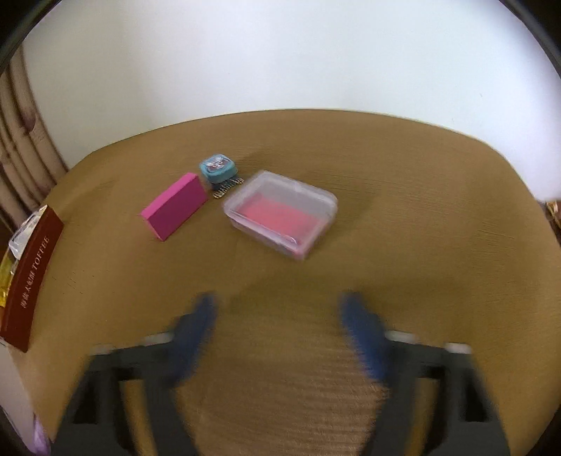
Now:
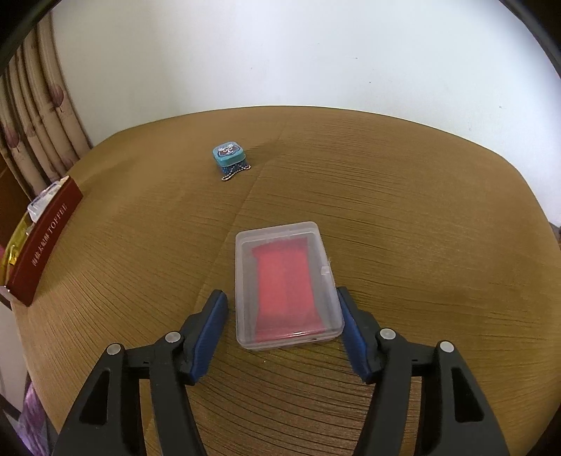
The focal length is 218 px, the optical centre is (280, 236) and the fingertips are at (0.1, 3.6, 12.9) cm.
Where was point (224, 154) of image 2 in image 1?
[214, 170]
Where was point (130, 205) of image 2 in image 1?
[115, 234]
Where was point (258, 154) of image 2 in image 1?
[248, 165]
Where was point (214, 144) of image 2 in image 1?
[198, 157]
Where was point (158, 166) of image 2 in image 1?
[140, 186]
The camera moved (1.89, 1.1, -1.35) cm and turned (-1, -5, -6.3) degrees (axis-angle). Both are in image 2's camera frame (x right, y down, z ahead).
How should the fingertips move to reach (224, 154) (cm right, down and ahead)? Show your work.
Same point in image 1: (214, 170)
Lens distortion: small
With the camera's turn undone = (214, 170) rotated by (1, 5, 6.3) degrees = (242, 162)
Shift in x = 242 - 224 = 18 px
Pixels from centre = 242 - 280 = -38 px
Depth = (focal length * move right - pixels from centre * move ahead) / shift = (218 * 1.89 - (-38) * (-1.35)) / 18 = (412.02 - 51.3) / 18 = 360.72 / 18 = 20.0 cm
Right of the camera ~ -5.6 cm
Down from the camera ~ -8.1 cm
From the fingertips = (right, down, depth) - fingertips = (-5.6, -8.1, 20.0) - (0.1, 3.6, 12.9) = (-5.7, -11.7, 7.1) cm
Is that point where the fingertips would close? no
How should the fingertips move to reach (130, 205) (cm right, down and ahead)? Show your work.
Same point in image 1: (115, 234)
Lens distortion: too large to triangulate
Depth by eye ~ 20.1 cm
Right of the camera ~ -16.8 cm
Down from the camera ~ -3.6 cm
From the fingertips = (right, down, depth) - fingertips = (-16.8, -3.6, 20.1) - (0.1, 3.6, 12.9) = (-16.9, -7.2, 7.2) cm
Is that point where the fingertips would close? no
